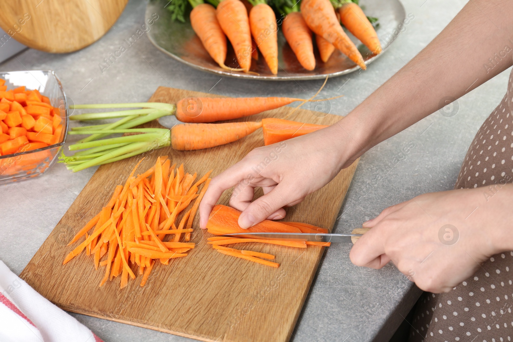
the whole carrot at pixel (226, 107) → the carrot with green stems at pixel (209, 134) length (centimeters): 5
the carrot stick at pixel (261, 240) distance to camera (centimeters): 60
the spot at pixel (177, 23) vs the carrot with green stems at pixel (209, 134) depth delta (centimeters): 17
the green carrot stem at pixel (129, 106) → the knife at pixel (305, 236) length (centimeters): 28
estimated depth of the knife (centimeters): 59
